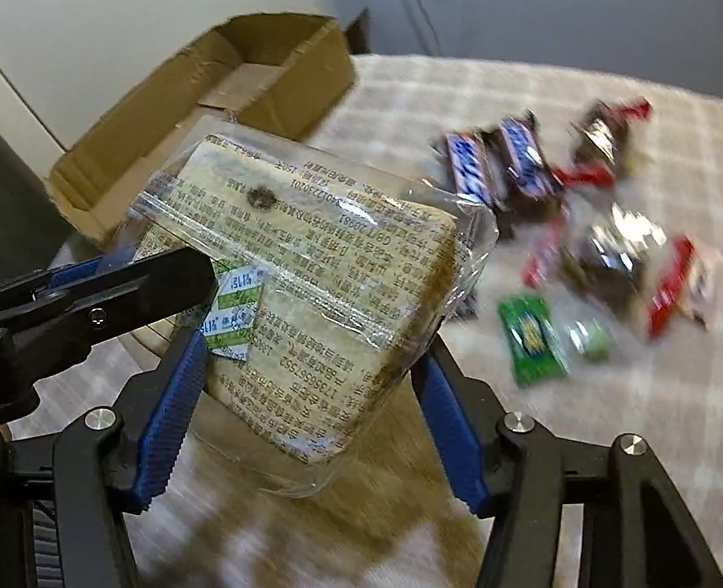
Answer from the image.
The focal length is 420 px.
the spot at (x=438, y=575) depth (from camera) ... 6 inches.
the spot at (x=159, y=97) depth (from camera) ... 14 inches.
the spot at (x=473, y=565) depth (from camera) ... 6 inches.
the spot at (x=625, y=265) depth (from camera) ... 7 inches.
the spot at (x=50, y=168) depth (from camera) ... 12 inches.
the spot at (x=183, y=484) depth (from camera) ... 8 inches.
